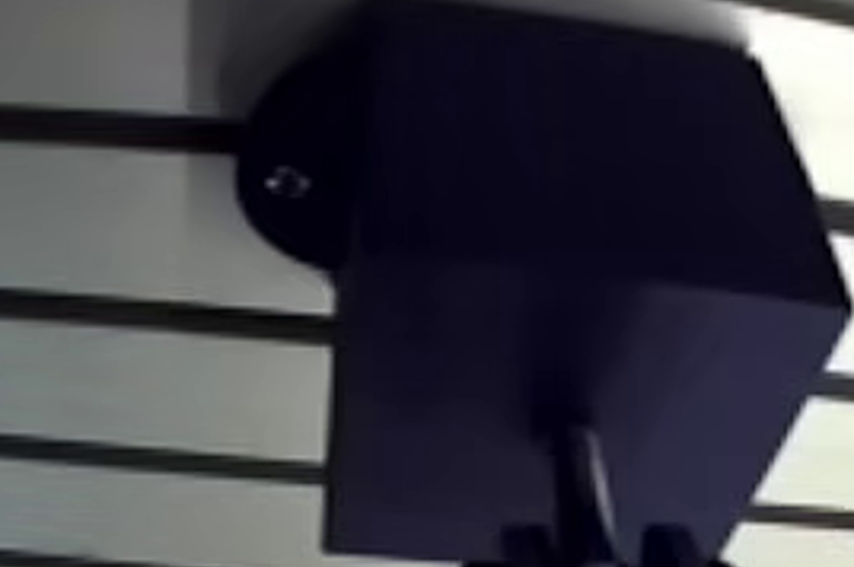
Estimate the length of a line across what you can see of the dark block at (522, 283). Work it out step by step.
Real span ≈ 7.6 cm
Endpoints: (340, 277), (847, 295)
Apparent span = √((847 − 340)² + (295 − 277)²) = 507 px
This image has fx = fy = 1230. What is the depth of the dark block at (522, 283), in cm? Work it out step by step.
Distance from the camera = focal length × real span / apparent span = 1230 × 7.6 / 507 = 18.4 cm
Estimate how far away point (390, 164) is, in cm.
18.0
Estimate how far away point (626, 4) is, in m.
0.21
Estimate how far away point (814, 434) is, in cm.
29.9
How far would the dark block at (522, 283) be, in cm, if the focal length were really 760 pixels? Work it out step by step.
Distance from the camera = focal length × real span / apparent span = 760 × 7.6 / 507 = 11.4 cm
